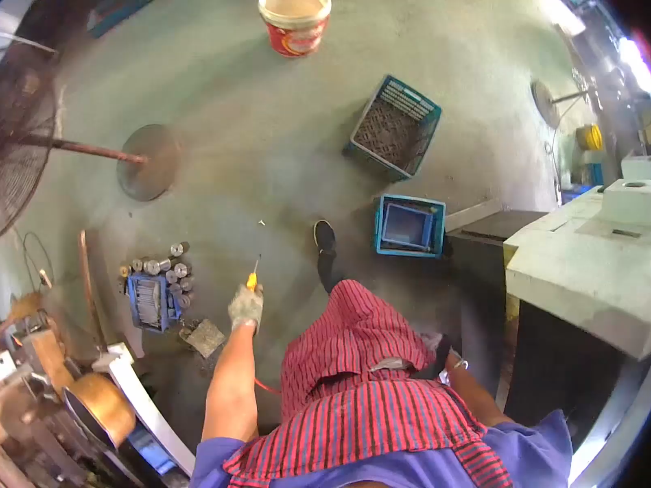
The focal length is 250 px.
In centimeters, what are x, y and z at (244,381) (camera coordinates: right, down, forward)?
(-12.8, 22.6, 35.2)

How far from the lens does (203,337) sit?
1161mm

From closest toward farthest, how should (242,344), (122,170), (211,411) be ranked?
(211,411)
(242,344)
(122,170)

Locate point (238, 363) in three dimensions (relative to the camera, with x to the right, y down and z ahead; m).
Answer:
(-0.143, 0.203, 0.375)

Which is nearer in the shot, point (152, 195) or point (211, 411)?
point (211, 411)

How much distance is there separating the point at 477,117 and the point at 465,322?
3.936 feet

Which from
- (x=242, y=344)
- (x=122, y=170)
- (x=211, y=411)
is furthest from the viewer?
(x=122, y=170)

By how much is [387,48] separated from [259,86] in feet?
2.431

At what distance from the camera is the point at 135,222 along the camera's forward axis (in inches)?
43.05

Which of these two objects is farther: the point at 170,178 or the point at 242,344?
the point at 170,178

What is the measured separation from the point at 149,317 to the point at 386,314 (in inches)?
45.63

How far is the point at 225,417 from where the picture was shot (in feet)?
0.856

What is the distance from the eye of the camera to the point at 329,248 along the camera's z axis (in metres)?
1.162

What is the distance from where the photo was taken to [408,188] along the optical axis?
125.2cm

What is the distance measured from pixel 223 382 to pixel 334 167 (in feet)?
3.497

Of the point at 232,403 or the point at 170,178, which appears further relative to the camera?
the point at 170,178

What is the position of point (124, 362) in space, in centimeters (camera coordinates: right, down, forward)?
(-55.8, 34.0, 48.1)

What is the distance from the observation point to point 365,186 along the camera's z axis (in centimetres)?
122.0

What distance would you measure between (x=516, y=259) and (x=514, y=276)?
4.6 cm

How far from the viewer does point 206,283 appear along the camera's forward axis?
1120 millimetres

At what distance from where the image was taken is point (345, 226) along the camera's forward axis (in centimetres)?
119.1

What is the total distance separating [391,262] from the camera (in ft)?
3.851

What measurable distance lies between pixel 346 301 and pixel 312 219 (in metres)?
0.559
